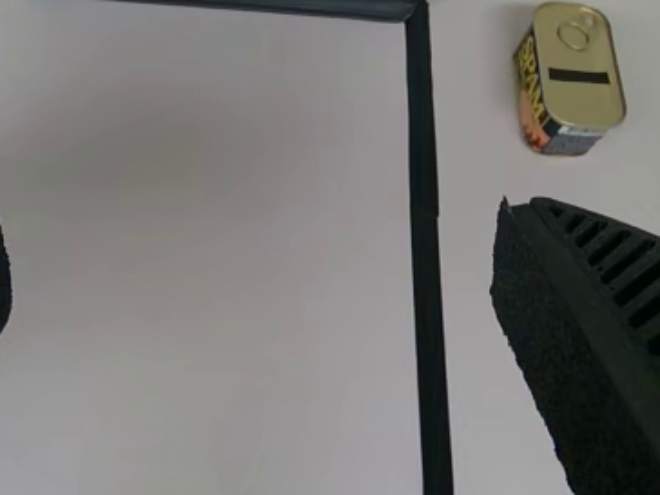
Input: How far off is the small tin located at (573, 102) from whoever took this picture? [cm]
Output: 46.3 cm
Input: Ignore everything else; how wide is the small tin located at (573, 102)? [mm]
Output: 66 mm
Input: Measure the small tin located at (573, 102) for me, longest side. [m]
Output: 0.106 m
